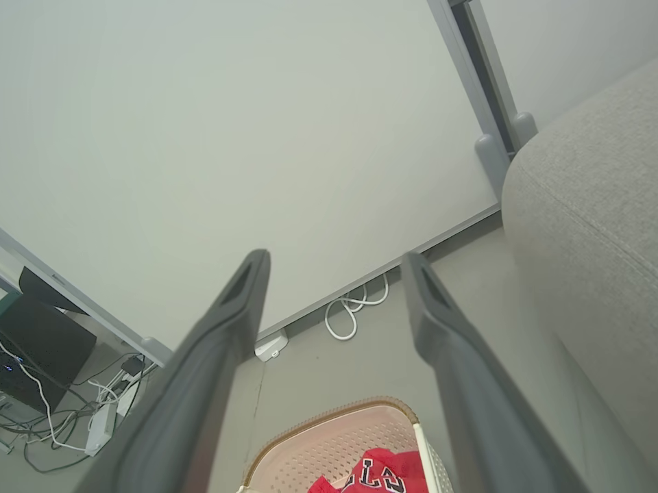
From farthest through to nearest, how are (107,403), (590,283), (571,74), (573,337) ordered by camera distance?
(107,403), (571,74), (573,337), (590,283)

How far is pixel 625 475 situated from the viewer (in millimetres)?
370

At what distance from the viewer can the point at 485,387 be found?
64mm

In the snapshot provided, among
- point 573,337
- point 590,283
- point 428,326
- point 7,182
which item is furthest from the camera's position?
point 7,182

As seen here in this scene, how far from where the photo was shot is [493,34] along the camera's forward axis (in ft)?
1.824

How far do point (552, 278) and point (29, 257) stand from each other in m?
0.995

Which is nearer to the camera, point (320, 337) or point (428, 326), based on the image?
point (428, 326)

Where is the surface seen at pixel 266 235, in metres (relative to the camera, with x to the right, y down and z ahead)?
(-0.140, -0.024, 0.750)

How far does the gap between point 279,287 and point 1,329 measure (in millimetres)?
1594

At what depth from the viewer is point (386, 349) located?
0.723 metres

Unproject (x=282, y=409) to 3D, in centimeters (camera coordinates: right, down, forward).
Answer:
(-10.7, 37.5, 76.8)

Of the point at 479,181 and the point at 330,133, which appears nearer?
the point at 330,133

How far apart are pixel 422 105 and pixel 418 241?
30.1cm

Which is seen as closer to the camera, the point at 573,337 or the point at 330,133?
the point at 573,337

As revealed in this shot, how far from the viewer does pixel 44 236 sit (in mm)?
726

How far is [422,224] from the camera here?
0.751 m

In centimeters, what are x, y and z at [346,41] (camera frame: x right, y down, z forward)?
(2.9, -34.7, 55.6)

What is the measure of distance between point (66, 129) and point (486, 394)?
2.593 feet

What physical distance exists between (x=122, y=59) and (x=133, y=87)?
0.145 ft

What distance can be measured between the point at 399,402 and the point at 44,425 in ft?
5.984

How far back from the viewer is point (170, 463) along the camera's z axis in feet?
0.175

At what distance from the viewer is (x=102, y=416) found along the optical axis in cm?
117.0

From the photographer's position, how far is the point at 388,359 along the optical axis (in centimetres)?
70.0
